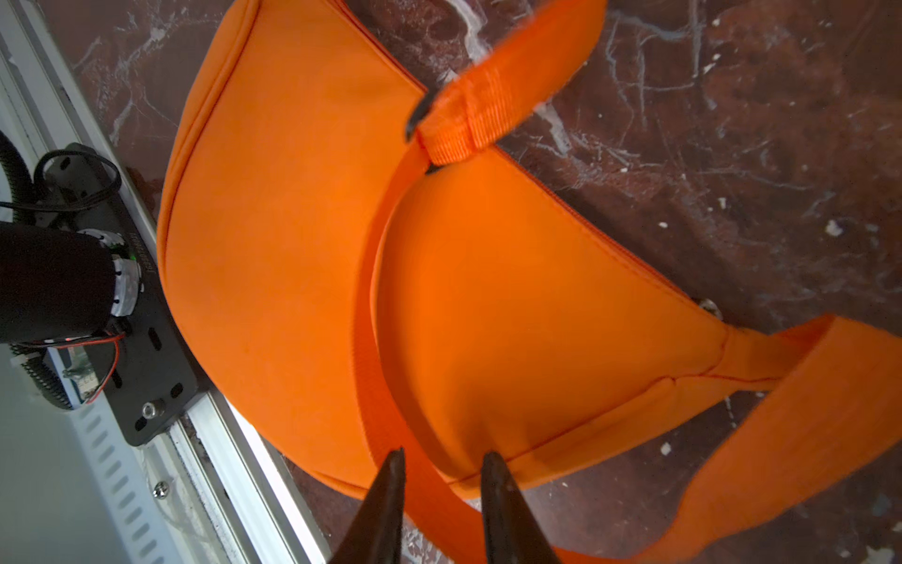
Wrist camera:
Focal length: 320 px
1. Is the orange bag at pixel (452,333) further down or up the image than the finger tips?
Up.
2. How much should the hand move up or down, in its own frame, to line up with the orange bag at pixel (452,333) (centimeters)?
Up: 1 cm.
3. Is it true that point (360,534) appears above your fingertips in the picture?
No.
